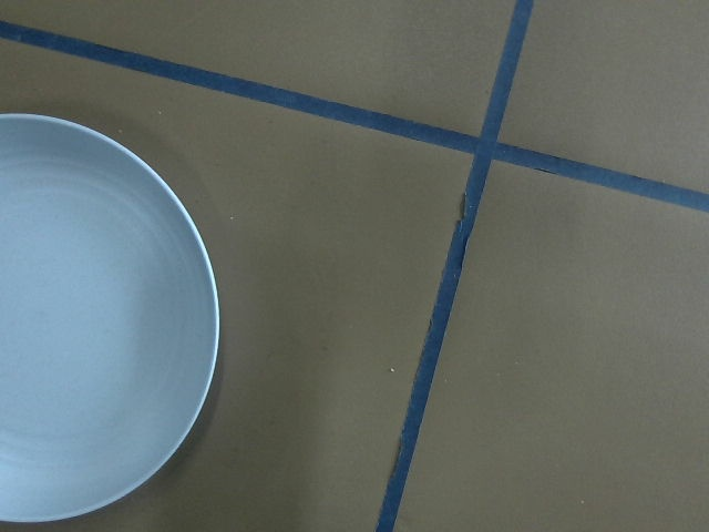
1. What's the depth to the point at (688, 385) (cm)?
around 30.5 cm
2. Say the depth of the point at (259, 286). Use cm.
around 30.9 cm
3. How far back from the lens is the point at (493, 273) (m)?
around 0.305 m
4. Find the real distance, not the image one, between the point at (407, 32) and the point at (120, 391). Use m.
around 0.273 m
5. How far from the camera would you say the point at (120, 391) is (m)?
around 0.307 m
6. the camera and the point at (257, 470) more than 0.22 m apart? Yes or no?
yes
